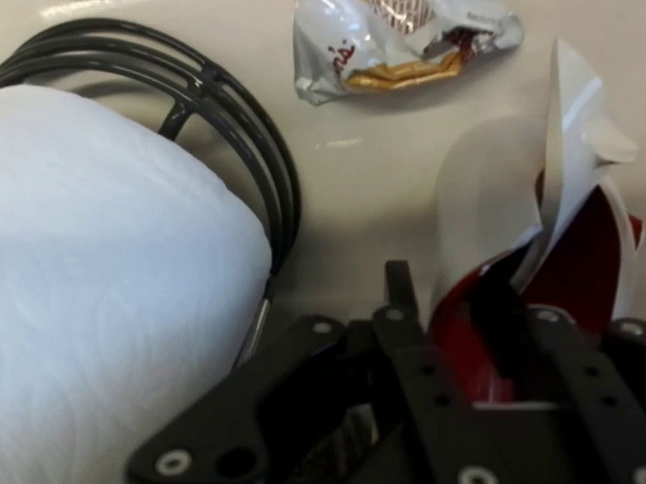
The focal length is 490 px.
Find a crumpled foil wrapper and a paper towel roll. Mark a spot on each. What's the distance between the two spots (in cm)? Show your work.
Crumpled foil wrapper: pixel (401, 50), depth: about 19.1 cm
Paper towel roll: pixel (73, 281), depth: about 13.1 cm
Offset across the image: about 12.6 cm
Depth offset = 19.1 - 13.1 = 6.0 cm
Total distance = sqrt(offset across the image^2 + depth offset^2) = sqrt(12.6^2 + 6.0^2) = 14.0 cm
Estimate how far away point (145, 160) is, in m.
0.180
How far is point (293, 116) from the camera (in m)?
0.238
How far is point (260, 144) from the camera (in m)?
0.229
